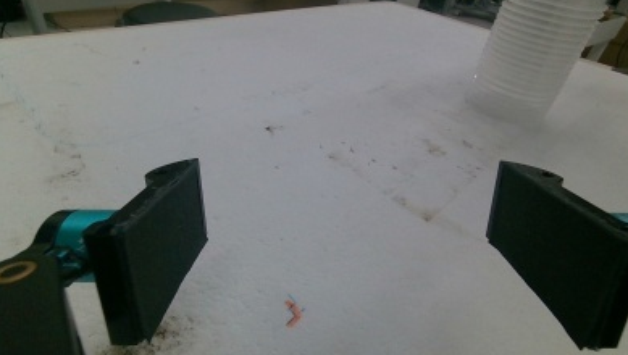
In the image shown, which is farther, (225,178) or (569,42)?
(569,42)

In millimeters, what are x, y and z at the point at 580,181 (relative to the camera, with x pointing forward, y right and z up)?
(239, 184, -3)

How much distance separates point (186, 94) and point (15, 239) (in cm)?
15.4

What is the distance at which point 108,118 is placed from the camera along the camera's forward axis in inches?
9.05

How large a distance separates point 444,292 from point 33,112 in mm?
267

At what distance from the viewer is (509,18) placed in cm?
27.0

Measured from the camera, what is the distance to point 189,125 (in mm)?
236

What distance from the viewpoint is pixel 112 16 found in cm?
157.7

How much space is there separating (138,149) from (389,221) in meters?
0.152

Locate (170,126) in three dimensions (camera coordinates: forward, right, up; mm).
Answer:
(232, -95, 34)

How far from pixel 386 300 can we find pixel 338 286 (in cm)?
2.1

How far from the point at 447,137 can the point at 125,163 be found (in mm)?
219

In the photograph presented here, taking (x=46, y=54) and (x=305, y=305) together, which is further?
(x=46, y=54)

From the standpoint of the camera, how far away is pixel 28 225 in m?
0.155

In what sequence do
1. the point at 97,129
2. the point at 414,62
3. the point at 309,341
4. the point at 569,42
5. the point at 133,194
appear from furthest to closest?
the point at 414,62 > the point at 569,42 > the point at 97,129 > the point at 133,194 > the point at 309,341

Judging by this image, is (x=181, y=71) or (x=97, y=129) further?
(x=181, y=71)

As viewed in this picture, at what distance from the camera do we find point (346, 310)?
0.462 feet

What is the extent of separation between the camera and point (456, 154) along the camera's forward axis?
247 millimetres

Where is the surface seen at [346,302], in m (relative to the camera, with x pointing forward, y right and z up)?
(0.144, 0.013, -0.051)

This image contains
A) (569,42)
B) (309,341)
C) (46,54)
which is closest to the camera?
(309,341)

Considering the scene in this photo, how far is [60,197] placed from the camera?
0.170 metres

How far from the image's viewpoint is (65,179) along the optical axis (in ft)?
0.591

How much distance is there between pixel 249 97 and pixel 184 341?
7.70 inches
